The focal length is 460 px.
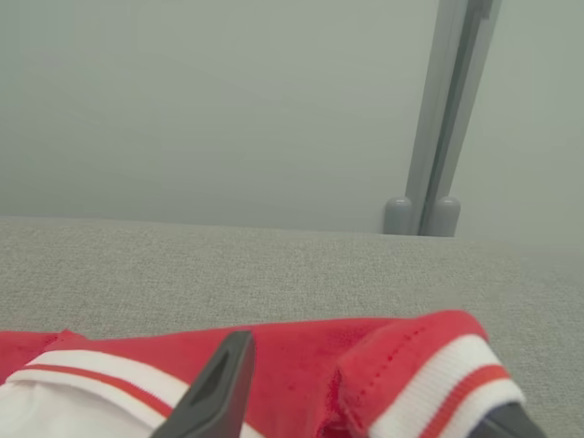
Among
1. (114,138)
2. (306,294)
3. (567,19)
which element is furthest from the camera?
(114,138)

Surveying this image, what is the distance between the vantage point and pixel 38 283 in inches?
11.96

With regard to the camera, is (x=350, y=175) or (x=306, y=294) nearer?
(x=306, y=294)

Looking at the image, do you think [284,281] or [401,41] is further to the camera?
[401,41]

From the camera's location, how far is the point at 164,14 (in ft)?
1.728

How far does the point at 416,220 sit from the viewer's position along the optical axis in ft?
2.223

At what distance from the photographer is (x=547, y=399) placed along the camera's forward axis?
0.248m

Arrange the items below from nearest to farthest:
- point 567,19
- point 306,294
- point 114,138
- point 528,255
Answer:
point 306,294, point 528,255, point 567,19, point 114,138

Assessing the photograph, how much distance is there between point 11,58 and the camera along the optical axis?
0.564 meters

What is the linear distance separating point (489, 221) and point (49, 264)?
0.583 meters

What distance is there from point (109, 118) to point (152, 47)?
110 mm

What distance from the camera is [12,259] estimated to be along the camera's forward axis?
0.323m

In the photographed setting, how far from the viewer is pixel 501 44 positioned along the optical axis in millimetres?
524

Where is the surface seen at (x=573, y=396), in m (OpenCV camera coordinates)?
(0.166, 0.104, 0.250)

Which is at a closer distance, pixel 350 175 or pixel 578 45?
pixel 578 45

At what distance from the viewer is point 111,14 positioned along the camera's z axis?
529 millimetres

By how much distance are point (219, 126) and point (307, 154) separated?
0.116 m

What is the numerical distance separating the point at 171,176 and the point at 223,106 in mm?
129

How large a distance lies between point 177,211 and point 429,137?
1.186ft

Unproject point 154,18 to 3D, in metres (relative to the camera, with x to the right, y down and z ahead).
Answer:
(-0.145, -0.213, 0.530)

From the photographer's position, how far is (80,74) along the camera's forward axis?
0.571m

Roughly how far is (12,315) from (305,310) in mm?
170

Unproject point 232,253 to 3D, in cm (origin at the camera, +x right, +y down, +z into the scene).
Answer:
(-4.3, 2.5, 34.2)
